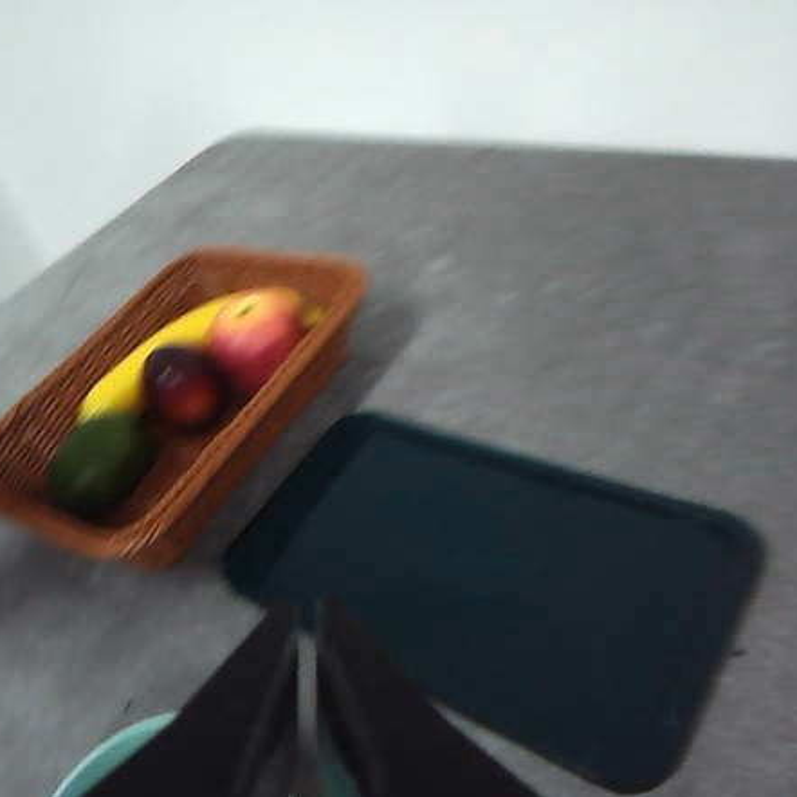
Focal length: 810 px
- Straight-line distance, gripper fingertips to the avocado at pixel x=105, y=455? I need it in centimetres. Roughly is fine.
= 44
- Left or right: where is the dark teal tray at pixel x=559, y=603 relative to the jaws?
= right
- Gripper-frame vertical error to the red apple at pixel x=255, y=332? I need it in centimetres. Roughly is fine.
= 7 down
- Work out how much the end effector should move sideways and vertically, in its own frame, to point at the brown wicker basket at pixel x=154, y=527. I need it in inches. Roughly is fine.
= 3 to the left, 6 down
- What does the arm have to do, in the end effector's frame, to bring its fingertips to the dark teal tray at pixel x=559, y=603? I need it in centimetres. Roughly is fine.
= 13 to the right, 16 down, 26 forward
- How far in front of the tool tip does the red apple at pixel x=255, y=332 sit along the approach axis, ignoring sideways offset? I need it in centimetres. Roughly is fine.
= 44
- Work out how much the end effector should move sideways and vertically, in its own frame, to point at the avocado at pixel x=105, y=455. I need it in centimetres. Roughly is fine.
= 13 to the left, 14 down
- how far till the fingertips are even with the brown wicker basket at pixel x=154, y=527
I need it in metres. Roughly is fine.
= 0.31
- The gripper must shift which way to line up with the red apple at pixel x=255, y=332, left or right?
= left
